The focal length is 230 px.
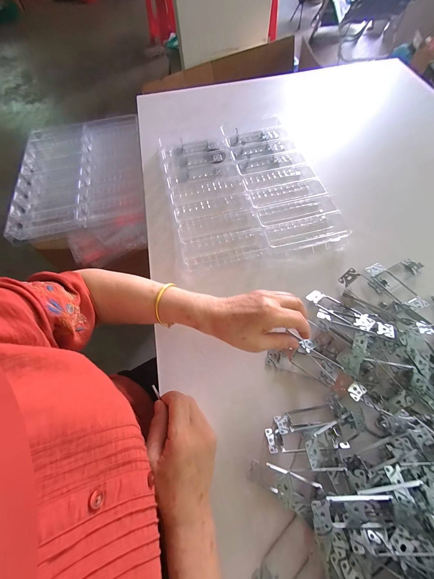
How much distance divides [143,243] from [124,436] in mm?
656

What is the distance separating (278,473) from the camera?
0.990 feet

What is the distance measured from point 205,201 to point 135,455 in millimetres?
484

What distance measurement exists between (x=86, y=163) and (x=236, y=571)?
891 mm

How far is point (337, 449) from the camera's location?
1.019 ft

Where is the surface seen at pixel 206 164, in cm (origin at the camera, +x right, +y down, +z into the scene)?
(-2.6, -31.6, 59.1)

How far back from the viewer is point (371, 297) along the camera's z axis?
42.6cm

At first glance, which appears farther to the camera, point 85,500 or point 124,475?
point 124,475

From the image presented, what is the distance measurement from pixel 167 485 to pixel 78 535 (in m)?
0.101

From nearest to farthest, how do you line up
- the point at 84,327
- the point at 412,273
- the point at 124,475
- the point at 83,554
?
the point at 83,554 → the point at 124,475 → the point at 84,327 → the point at 412,273

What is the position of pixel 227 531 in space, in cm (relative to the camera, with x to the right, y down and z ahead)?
(1.4, 30.8, 29.8)

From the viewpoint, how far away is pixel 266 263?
466mm

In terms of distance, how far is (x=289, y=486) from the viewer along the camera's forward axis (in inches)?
11.77

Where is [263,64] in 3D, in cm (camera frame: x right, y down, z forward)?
(25.8, -125.2, 130.2)

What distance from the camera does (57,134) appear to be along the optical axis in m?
0.740

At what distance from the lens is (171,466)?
264mm

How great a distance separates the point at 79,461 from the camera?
201 millimetres

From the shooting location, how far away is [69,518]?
6.97 inches

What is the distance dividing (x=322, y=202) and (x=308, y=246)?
0.124 metres

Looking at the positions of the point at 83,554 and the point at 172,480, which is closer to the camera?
the point at 83,554

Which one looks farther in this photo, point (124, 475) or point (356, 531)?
point (356, 531)

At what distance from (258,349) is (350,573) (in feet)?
0.828

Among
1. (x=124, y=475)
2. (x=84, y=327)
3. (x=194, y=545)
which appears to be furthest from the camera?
(x=84, y=327)
